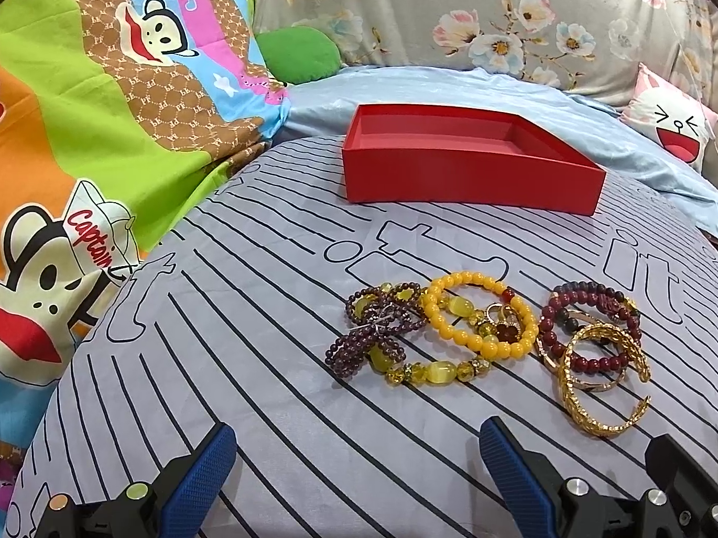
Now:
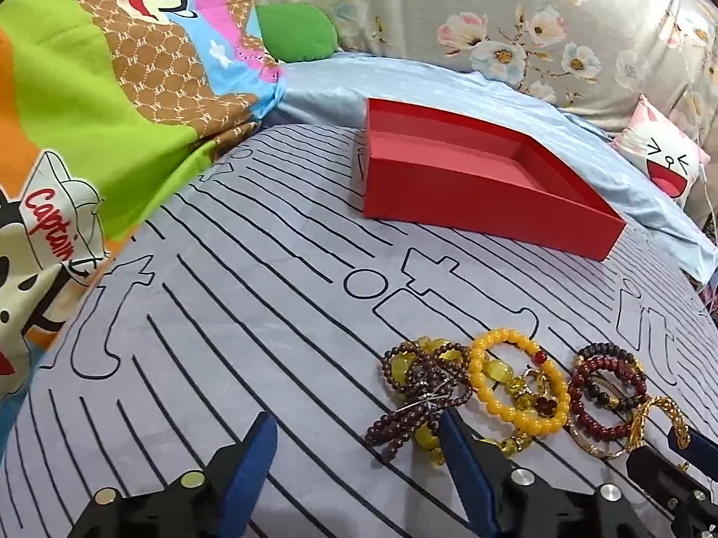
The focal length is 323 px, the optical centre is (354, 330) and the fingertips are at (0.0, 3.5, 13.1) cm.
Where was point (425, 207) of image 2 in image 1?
[404, 187]
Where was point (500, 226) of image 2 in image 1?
[479, 194]
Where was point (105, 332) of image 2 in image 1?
[134, 309]
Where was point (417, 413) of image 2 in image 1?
[364, 333]
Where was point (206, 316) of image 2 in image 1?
[212, 287]
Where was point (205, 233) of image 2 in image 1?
[216, 231]
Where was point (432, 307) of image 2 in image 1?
[400, 263]
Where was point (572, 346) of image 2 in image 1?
[547, 285]
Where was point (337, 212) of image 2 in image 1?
[327, 202]
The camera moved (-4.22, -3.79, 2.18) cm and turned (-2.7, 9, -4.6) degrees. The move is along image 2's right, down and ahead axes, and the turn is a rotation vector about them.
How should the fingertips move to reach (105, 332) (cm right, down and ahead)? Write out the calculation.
Same point in image 1: (134, 309)
Lens distortion: too large to triangulate
Estimated depth ≈ 14.0 cm
Right of the camera ≈ -13.8 cm
Down from the camera ≈ 0.1 cm
Offset = (right, down, depth) - fingertips = (-13.8, 0.1, 14.0) - (0.0, 3.5, 13.1) = (-13.8, -3.4, 0.9) cm
Would the fingertips close on that exact spot? no
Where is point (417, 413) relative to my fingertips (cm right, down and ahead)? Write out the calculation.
Same point in image 1: (364, 333)
Lens distortion: small
With the camera's turn undone = (364, 333) rotated by (2.7, -9, 4.6) degrees = (313, 316)
Disparity in x = 313 - 417 = -104 px
Pixels from centre = 313 - 354 = -41 px
Depth = (focal length * move right - pixels from centre * move ahead) / disparity = (323 * (-4.22) - (-41) * 2.18) / (-104) = (-1363.06 - (-89.38)) / (-104) = -1273.68 / (-104) = 12.2 cm
Right of the camera ≈ 2.5 cm
Down from the camera ≈ 3.3 cm
Offset = (right, down, depth) - fingertips = (2.5, 3.3, 12.2) - (0.0, 3.5, 13.1) = (2.5, -0.2, -0.9) cm
Would the fingertips close on that exact spot? maybe
